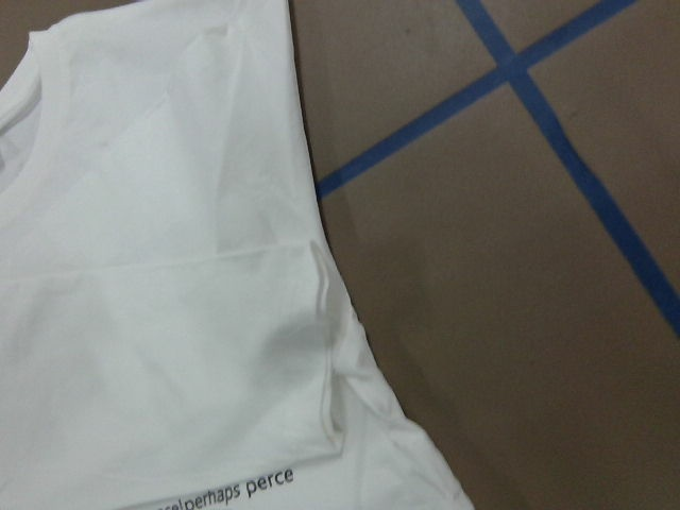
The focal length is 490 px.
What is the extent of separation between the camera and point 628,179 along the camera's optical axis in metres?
0.228

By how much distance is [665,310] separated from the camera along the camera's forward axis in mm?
219

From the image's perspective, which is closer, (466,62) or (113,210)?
(466,62)

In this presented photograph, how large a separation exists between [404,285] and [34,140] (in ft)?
0.997

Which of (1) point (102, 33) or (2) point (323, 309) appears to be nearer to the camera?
(2) point (323, 309)

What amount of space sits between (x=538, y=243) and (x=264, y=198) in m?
0.151

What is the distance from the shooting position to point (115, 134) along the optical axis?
0.340 meters

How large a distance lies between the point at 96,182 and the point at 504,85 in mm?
272

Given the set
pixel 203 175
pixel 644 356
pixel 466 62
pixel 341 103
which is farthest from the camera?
pixel 203 175

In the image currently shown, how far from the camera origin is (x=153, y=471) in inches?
12.01

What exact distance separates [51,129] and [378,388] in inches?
11.98

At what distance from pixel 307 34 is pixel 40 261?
248 mm

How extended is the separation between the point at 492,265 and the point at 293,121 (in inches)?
5.39

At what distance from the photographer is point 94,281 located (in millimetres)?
336

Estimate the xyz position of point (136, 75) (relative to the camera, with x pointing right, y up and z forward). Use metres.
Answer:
(-0.140, 0.122, 0.337)

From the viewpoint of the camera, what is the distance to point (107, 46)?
0.348 m

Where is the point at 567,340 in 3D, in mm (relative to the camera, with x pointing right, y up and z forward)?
(107, -41, 233)

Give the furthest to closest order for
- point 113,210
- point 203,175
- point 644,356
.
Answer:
point 113,210 → point 203,175 → point 644,356

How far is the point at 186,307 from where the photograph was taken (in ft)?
0.995

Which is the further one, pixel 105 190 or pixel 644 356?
pixel 105 190

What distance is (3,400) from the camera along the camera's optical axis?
1.177 feet

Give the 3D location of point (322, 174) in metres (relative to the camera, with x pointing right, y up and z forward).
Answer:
(-0.011, 0.045, 0.283)

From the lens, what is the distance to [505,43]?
0.253 meters
